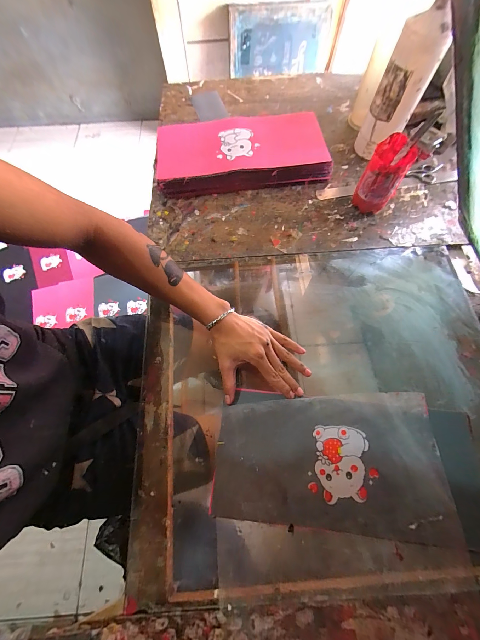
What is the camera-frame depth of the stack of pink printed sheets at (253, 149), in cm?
55.5
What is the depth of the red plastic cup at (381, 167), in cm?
47.5
